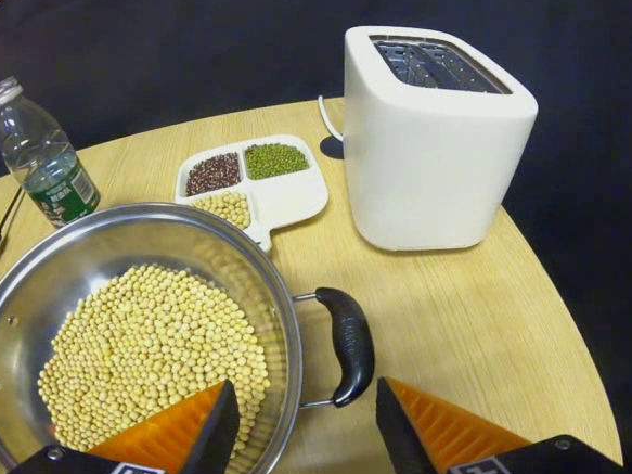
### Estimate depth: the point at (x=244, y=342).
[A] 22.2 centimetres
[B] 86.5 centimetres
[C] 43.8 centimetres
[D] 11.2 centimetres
[A] 22.2 centimetres

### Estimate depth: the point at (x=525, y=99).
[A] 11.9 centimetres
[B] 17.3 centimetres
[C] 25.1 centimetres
[B] 17.3 centimetres

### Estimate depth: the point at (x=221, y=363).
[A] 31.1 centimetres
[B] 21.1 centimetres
[B] 21.1 centimetres

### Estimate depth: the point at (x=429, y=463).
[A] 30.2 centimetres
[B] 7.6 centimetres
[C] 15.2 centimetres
[B] 7.6 centimetres

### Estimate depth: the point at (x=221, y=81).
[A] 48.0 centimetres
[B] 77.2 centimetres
[A] 48.0 centimetres

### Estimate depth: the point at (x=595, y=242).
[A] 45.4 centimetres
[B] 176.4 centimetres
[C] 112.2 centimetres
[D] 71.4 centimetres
[A] 45.4 centimetres

